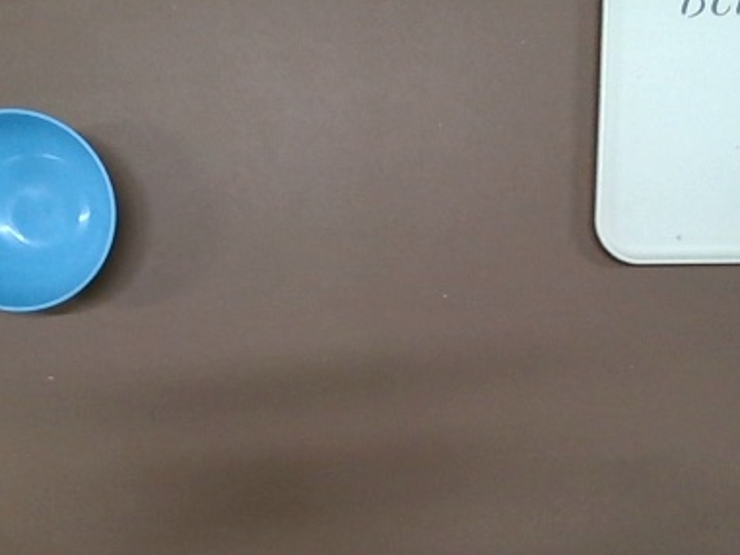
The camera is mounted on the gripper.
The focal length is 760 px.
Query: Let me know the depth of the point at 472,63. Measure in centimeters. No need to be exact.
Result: Around 55 centimeters.
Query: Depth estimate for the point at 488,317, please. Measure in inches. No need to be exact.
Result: The depth is 22 inches.
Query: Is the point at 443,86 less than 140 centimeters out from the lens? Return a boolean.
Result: true
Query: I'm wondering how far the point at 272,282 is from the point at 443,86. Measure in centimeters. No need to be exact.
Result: It comes to 19 centimeters.
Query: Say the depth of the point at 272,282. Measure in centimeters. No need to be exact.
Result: The point at 272,282 sits about 55 centimeters away.
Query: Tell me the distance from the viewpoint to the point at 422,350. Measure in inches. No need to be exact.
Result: Approximately 22 inches.
